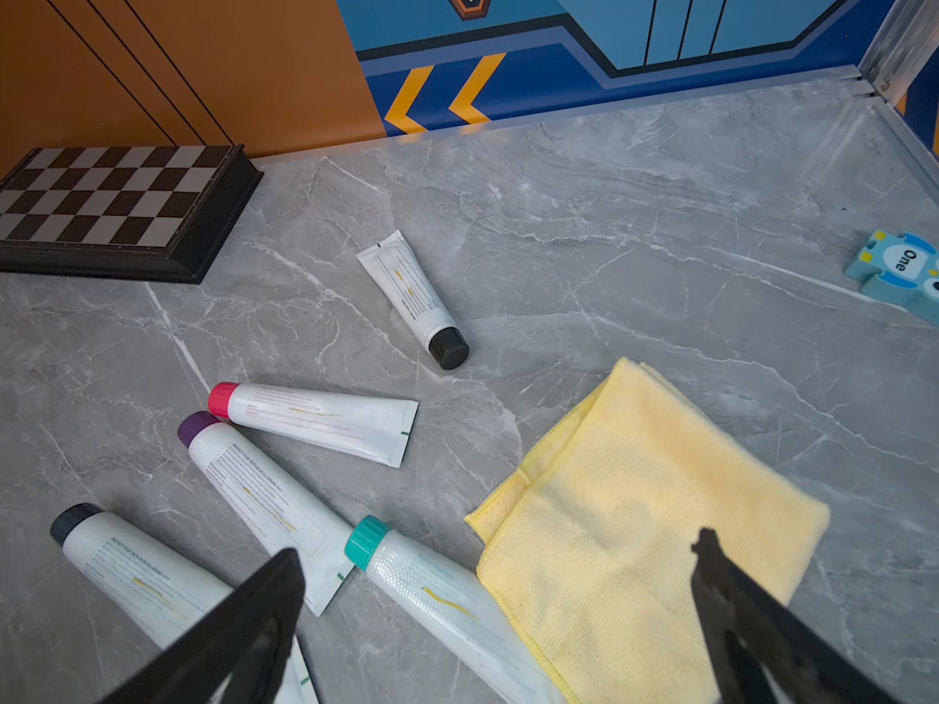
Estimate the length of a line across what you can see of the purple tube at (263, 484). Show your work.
True size ≈ 16.7 cm
Edges: (206, 411), (341, 583)
Size in the image = √((341 − 206)² + (583 − 411)²) = 219 px
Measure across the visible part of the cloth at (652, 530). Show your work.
True size ≈ 16.8 cm
Edges: (544, 668), (728, 435)
Size in the image = √((728 − 544)² + (668 − 435)²) = 297 px
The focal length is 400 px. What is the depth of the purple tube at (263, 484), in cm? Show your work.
Distance = focal length × true size / size in the image = 400 × 16.7 / 219 = 30.5 cm
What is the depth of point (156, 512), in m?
0.31
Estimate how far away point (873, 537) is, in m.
0.24
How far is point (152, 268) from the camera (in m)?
0.41
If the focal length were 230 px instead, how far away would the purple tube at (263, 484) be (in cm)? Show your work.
Distance = focal length × true size / size in the image = 230 × 16.7 / 219 = 17.5 cm
